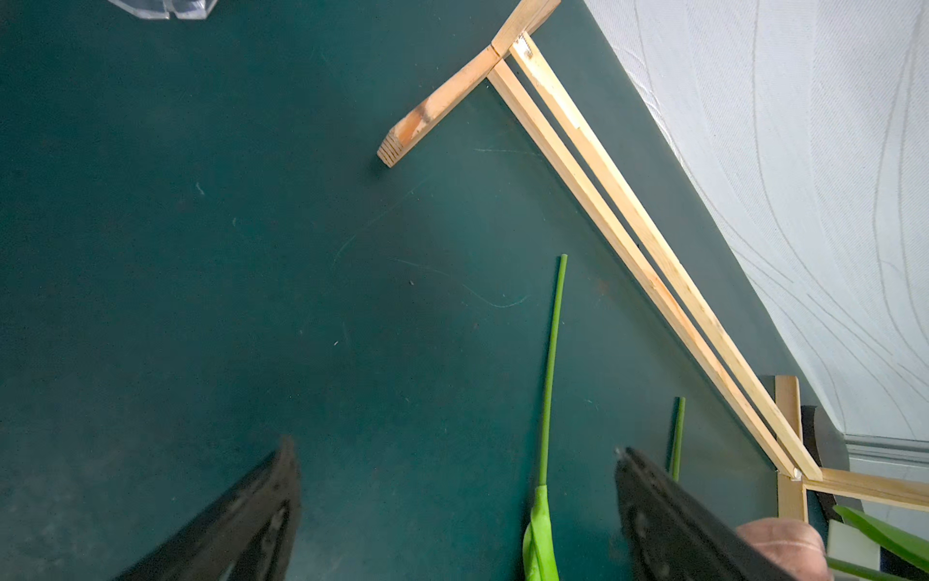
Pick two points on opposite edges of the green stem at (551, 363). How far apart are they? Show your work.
True size ≈ 15.8 cm
Edge pixels: (540, 485), (562, 255)
Size in pixels = sqrt((562 - 540)^2 + (485 - 255)^2) = 231 px
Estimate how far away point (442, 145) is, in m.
0.226
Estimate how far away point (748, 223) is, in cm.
49.0
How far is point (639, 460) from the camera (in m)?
0.086
